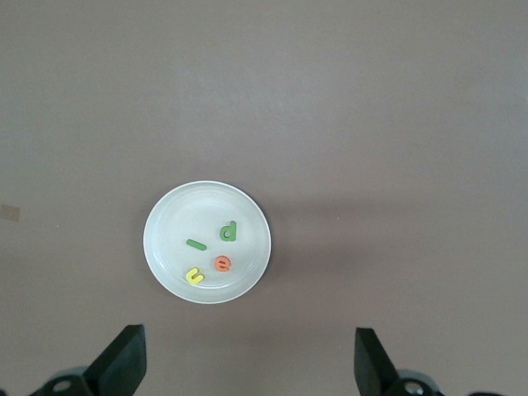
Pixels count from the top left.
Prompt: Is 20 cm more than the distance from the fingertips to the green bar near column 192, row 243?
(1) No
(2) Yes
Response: 1

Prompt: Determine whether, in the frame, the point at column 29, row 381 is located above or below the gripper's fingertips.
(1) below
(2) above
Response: 1

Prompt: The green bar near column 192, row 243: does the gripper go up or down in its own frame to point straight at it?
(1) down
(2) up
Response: 1

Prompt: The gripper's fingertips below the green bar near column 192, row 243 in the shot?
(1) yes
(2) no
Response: 1

